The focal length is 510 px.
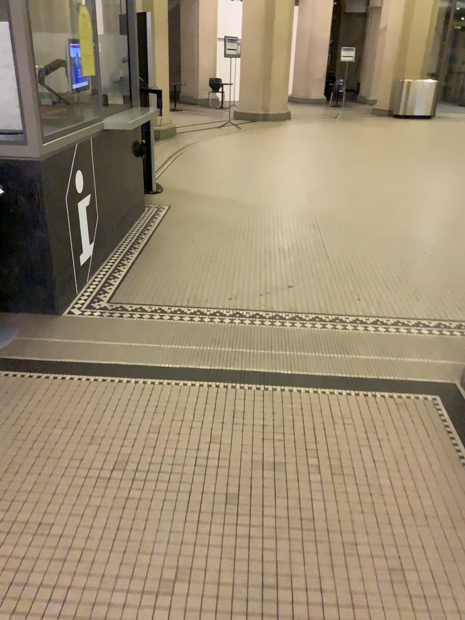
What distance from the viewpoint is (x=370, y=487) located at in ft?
6.34

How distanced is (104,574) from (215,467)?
1.90 ft

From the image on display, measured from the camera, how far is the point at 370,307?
11.0 ft

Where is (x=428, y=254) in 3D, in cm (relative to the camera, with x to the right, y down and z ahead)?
(165, -41, 431)

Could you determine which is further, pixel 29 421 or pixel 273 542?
pixel 29 421

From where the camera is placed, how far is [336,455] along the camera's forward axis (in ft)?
6.85

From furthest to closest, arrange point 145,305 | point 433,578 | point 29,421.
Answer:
point 145,305 > point 29,421 > point 433,578

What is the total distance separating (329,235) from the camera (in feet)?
15.3

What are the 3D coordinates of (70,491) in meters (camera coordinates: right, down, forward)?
(-0.59, 0.68, 1.87)

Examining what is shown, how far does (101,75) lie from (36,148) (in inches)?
88.9

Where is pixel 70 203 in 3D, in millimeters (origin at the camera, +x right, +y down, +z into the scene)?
(-989, -612, 3154)

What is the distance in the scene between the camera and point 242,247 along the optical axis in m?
4.32

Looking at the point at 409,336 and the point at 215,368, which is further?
the point at 409,336

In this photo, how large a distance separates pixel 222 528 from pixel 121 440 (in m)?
0.61

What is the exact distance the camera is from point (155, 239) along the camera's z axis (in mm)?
4410

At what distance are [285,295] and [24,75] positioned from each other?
1996 mm

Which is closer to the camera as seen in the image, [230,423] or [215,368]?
[230,423]

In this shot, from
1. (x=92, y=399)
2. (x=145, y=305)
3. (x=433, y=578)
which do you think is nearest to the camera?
(x=433, y=578)

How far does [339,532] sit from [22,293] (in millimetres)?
2265

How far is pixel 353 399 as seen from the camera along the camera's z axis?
245 cm

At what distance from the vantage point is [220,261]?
4.02 m

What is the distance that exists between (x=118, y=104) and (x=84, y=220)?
5.14 ft

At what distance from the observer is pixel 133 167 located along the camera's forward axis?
487cm
